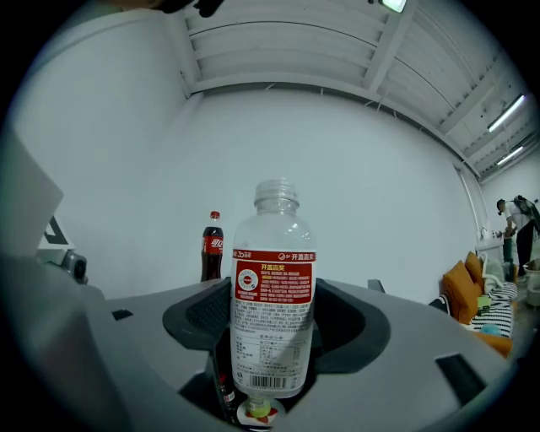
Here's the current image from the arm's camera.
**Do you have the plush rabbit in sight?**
Nope

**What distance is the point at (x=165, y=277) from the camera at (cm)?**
Maybe 51.6 centimetres.

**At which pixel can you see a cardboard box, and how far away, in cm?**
I can't spot any cardboard box.

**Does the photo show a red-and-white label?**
Yep

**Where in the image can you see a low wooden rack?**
I can't answer that: there isn't a low wooden rack in the photo.

